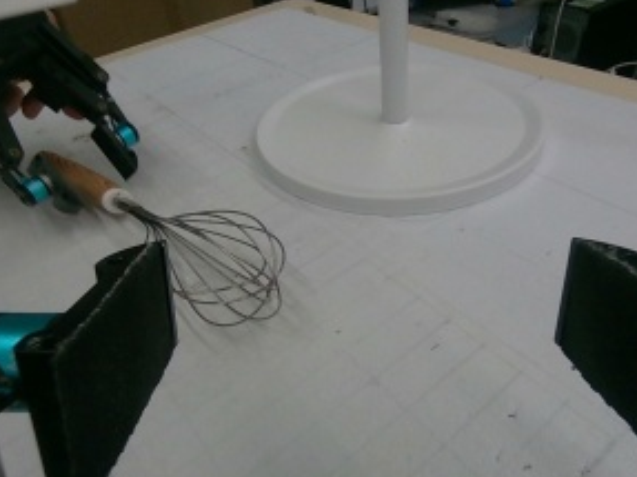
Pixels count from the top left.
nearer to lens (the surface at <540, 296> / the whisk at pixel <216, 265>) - The surface at <540, 296>.
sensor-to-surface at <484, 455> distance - 17.5 centimetres.
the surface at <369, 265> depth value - 25.8 centimetres.
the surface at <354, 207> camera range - 29.2 centimetres.
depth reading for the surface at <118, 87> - 50.0 centimetres.
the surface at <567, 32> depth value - 147.1 centimetres.
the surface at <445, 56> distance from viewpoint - 47.7 centimetres.
